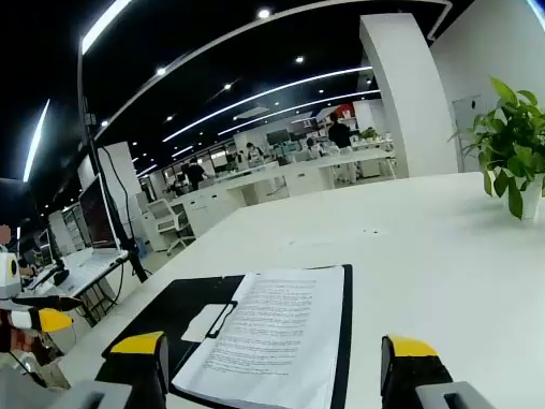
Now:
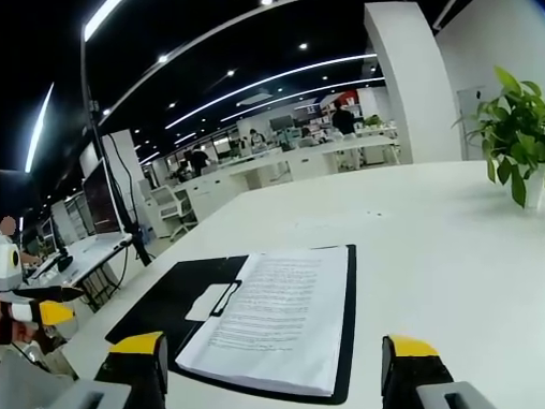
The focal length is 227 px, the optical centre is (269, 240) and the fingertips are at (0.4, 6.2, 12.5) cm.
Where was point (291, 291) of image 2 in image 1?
[286, 313]
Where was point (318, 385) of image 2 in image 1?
out of view
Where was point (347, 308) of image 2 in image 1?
[342, 331]
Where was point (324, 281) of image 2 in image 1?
[320, 303]
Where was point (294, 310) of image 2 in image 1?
[290, 333]
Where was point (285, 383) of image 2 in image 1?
[281, 407]
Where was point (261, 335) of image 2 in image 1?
[257, 358]
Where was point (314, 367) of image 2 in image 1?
[309, 391]
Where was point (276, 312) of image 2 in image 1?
[271, 335]
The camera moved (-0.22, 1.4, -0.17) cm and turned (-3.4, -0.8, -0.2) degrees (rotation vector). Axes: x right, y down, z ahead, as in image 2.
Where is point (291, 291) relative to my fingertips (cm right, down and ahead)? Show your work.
Same point in image 1: (286, 313)
Lens distortion: small
With the camera's turn undone = (286, 313) rotated by (3.4, 0.8, 0.2) degrees = (289, 299)
Parallax in y = 299 - 291 = 8 px, too small to triangulate
Estimated depth ≈ 35.8 cm
Right of the camera ≈ 3.6 cm
Down from the camera ≈ 8.2 cm
From the fingertips = (right, down, depth) - fingertips = (3.6, 8.2, 35.8) - (0.4, 6.2, 12.5) = (3.2, 2.0, 23.3) cm
Would closing now pinch that exact spot? no
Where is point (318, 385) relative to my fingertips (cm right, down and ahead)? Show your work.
Same point in image 1: out of view, so can't triangulate
Estimated depth ≈ 19.3 cm
Right of the camera ≈ 5.0 cm
Down from the camera ≈ 14.8 cm
From the fingertips = (right, down, depth) - fingertips = (5.0, 14.8, 19.3) - (0.4, 6.2, 12.5) = (4.6, 8.6, 6.8) cm
Would closing now pinch that exact spot? no
